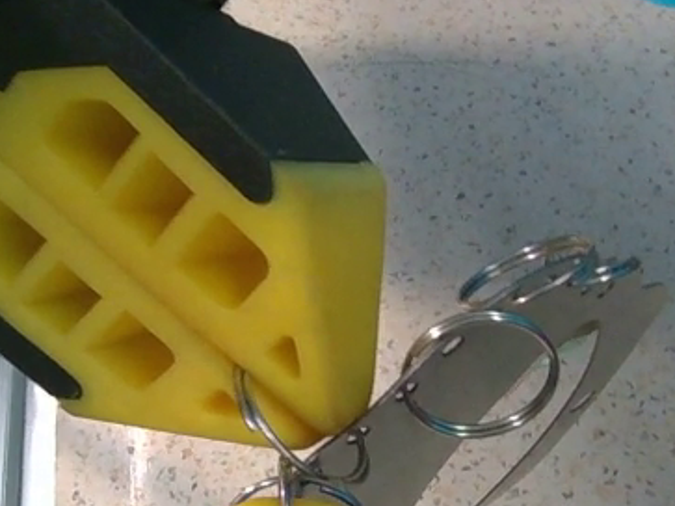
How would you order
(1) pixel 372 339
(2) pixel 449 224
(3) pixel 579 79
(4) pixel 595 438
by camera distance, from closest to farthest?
(1) pixel 372 339 → (4) pixel 595 438 → (2) pixel 449 224 → (3) pixel 579 79

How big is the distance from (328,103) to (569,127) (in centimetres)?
23.8

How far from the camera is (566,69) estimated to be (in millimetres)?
352

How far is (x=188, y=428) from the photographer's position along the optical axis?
0.333 ft

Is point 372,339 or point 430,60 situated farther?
point 430,60

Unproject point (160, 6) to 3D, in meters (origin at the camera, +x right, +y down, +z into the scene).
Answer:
(-0.024, -0.033, 0.096)

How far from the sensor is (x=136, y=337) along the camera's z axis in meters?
0.104

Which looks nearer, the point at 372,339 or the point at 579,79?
the point at 372,339

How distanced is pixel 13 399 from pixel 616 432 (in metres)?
0.248

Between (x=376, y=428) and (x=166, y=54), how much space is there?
0.060 m

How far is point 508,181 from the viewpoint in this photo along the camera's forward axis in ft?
1.069

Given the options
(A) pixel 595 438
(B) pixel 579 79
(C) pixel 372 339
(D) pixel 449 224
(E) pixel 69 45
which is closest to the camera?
(E) pixel 69 45

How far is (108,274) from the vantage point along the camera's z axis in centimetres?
9.5

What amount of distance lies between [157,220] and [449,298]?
0.720ft

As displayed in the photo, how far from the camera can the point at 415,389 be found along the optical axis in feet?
0.360

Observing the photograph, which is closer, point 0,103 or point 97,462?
point 0,103

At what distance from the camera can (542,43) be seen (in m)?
0.363

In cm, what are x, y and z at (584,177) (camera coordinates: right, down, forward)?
(10.5, -3.2, 32.0)

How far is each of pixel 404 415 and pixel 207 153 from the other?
5.1 centimetres

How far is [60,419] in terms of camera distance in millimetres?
300

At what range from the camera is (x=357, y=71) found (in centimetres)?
37.3

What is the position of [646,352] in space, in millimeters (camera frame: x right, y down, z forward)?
(114, 37, 278)

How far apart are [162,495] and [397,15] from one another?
26.6 cm
